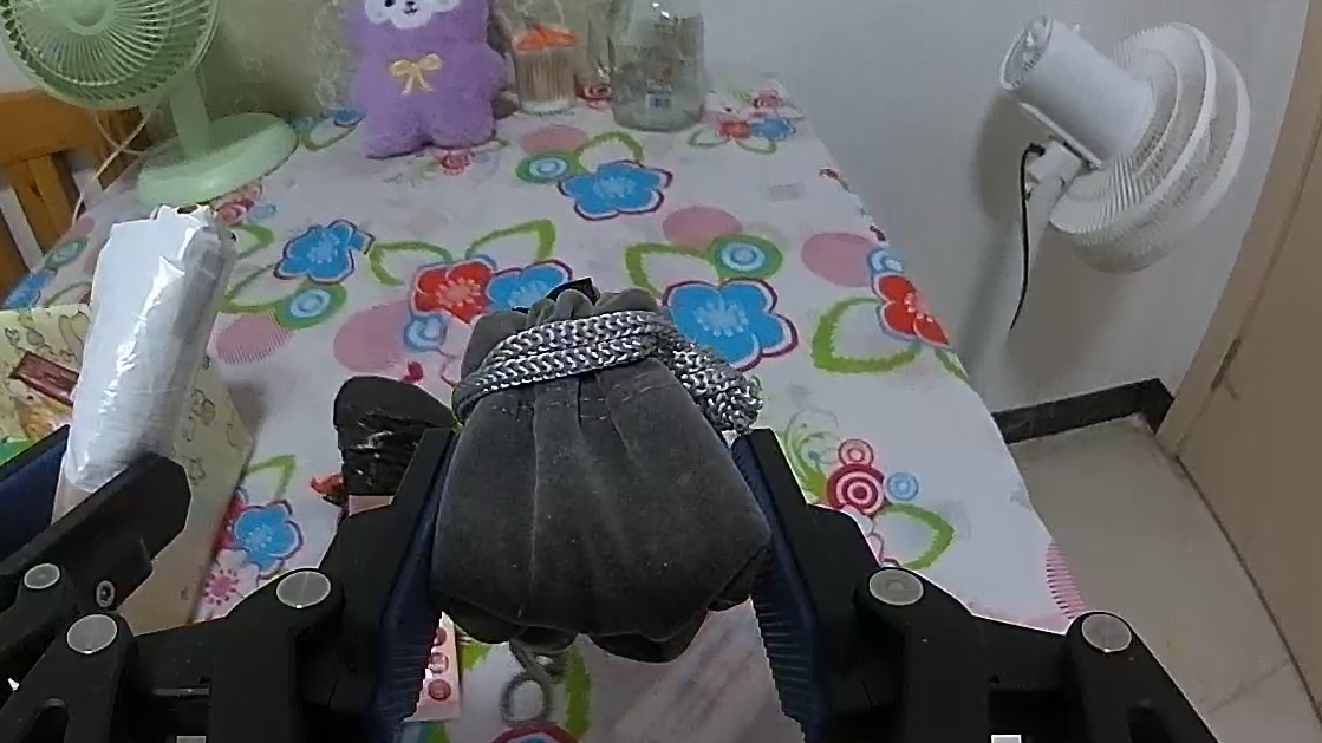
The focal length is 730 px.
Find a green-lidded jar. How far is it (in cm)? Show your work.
Location: (658, 50)
Endpoints: (605, 20), (702, 20)
Span in pixels = 702 - 605 = 97 px
Actual span ≈ 8.1 cm
Distance = focal length × actual span / span in pixels = 730 × 8.1 / 97 = 61.0 cm
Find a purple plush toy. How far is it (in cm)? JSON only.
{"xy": [428, 76], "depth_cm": 59.8}
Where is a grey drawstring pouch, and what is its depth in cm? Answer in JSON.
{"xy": [599, 508], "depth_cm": 9.3}
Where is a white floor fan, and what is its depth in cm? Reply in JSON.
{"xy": [1150, 118], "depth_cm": 56.7}
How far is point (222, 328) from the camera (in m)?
0.43
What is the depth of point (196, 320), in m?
0.14
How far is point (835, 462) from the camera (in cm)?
31.6
